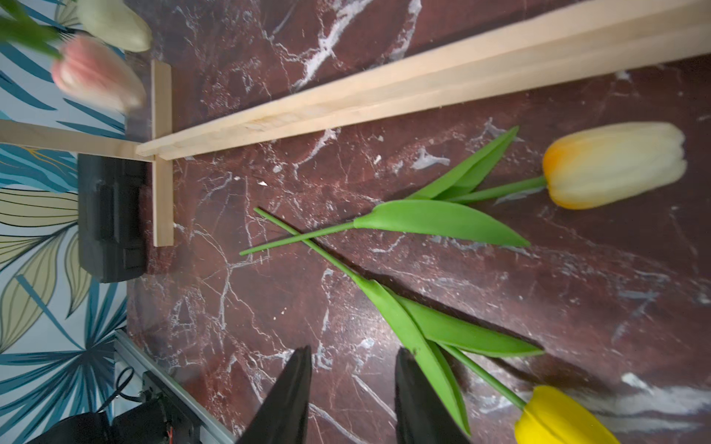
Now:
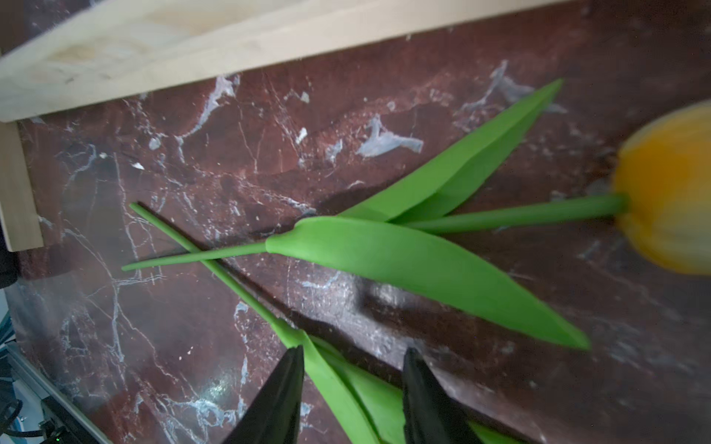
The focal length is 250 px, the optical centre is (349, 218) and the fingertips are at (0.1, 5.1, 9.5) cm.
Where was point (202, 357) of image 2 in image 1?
[293, 315]
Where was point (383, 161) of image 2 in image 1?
[427, 171]
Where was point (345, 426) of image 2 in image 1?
[402, 336]
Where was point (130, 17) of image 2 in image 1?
[306, 105]
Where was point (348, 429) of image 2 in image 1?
[403, 337]
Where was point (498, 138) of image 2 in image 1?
[487, 154]
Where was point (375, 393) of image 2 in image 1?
[422, 312]
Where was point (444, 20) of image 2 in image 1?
[460, 99]
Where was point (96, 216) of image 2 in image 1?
[223, 219]
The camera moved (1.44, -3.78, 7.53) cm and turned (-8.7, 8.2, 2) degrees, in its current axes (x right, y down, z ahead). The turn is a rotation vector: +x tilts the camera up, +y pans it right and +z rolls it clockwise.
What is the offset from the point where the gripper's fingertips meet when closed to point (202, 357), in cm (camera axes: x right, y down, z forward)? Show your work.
Match in image 1: (293, 315)
Lens distortion: small
Corrected for the turn = (293, 315) rotated by (8.7, -8.2, -2) degrees = (260, 279)
Parallax in y = 279 - 357 = -78 px
Pixels from centre = 279 - 218 = 61 px
Depth = (focal length * move down - pixels from centre * move ahead) / parallax = (250 * (-3.78) - 61 * 7.53) / (-78) = (-945 - 459.33) / (-78) = -1404.33 / (-78) = 18.0 cm
Right of the camera ≈ -10.6 cm
Down from the camera ≈ 9.4 cm
From the fingertips = (right, down, depth) - fingertips = (-10.6, 9.4, 18.0) - (0.1, 5.1, 9.5) = (-10.7, 4.3, 8.5) cm
Would the fingertips close on that exact spot? no
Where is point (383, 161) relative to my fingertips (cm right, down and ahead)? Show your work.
Match in image 1: (427, 171)
Lens distortion: small, but non-square pixels can throw off triangulation
Depth by eye ≈ 9.9 cm
Right of the camera ≈ 1.4 cm
Down from the camera ≈ -2.1 cm
From the fingertips = (right, down, depth) - fingertips = (1.4, -2.1, 9.9) - (0.1, 5.1, 9.5) = (1.3, -7.2, 0.4) cm
Would the fingertips close on that exact spot? no
